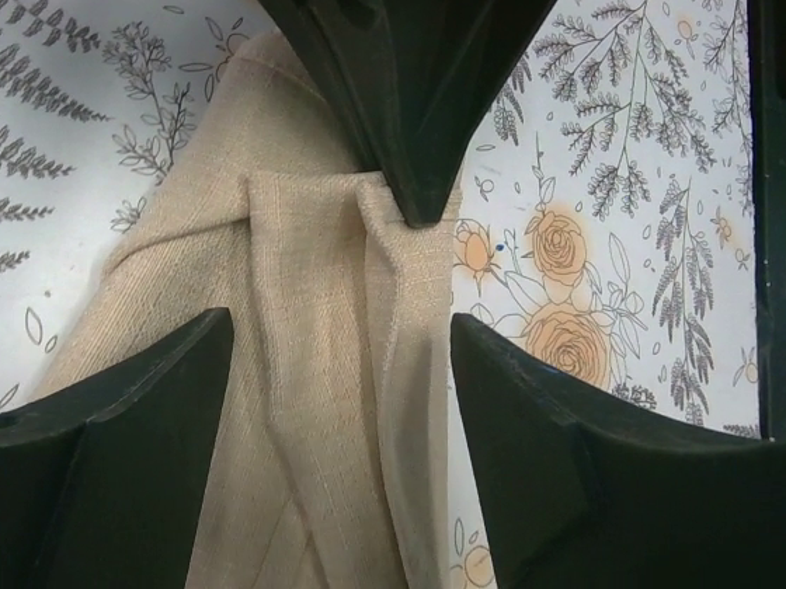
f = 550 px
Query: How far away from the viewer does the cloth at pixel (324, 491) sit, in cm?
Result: 14.6 cm
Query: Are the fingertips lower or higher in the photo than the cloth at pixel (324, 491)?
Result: higher
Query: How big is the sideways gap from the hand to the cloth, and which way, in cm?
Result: 0.4 cm to the left
